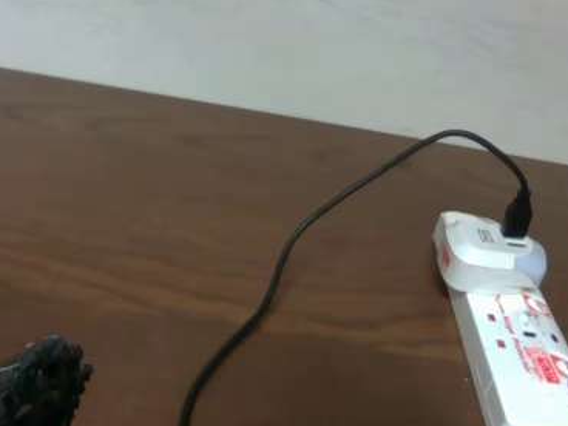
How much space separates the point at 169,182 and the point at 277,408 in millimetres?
242

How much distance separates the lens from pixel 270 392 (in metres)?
0.284

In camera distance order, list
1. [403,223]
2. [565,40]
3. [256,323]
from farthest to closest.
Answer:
[565,40] > [403,223] > [256,323]

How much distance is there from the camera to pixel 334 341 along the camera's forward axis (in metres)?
0.321

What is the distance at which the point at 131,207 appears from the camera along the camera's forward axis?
1.366 feet

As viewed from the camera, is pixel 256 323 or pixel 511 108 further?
pixel 511 108

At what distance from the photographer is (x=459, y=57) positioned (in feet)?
1.829

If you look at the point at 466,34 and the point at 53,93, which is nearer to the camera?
the point at 466,34

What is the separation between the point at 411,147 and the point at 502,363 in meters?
0.327

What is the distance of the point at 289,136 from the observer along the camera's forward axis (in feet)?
1.856

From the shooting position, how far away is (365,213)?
450mm

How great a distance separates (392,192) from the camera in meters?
0.489

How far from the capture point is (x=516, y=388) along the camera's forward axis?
0.901 feet

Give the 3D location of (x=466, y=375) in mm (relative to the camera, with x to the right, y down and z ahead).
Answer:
(114, 101, 308)

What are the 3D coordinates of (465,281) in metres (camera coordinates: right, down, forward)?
(0.125, 0.047, 0.338)

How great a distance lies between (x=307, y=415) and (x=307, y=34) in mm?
425

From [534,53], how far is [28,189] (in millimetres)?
534

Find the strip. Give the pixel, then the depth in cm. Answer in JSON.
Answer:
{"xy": [520, 371], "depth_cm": 28.5}
